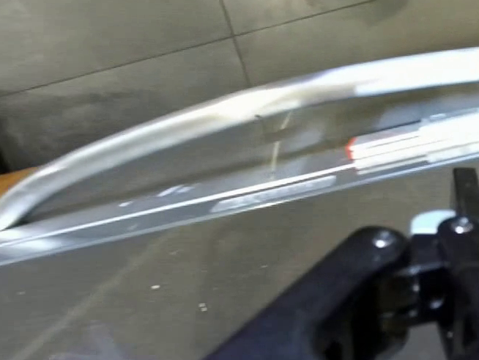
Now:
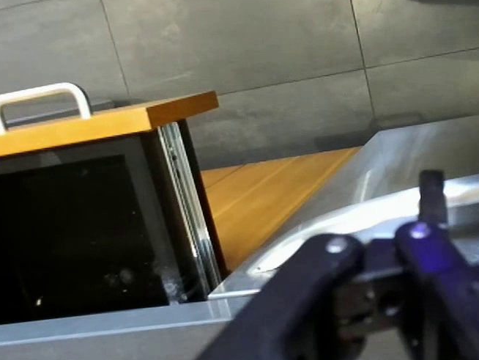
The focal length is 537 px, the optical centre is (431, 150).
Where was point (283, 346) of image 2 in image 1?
on the gripper
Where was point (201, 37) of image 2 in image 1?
[48, 14]
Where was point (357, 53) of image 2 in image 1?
[223, 20]
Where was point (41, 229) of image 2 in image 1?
out of view
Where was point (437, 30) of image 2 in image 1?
out of view
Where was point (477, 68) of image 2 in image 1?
[353, 27]
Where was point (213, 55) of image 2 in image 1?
[64, 33]
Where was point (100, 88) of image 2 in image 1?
out of view
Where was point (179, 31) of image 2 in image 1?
[22, 9]
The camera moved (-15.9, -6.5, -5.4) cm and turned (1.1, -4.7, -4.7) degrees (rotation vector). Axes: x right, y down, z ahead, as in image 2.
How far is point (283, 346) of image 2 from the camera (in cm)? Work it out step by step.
In image 1: it moves with the camera, so can't triangulate
Estimated depth: about 8.8 cm
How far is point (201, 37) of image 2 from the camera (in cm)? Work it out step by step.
In image 1: (48, 14)
Lens distortion: small
With the camera's turn undone = (48, 14) rotated by (-1.1, 4.7, 4.7) degrees = (124, 4)
Parallax in x = 124 - 201 = -77 px
Pixels from centre = 124 - 431 = -307 px
Depth = (focal length * move right - pixels from centre * move ahead) / parallax = (537 * (-15.9) - (-307) * (-5.4)) / (-77) = (-8538.3 - 1657.8) / (-77) = -10196.1 / (-77) = 132.4 cm
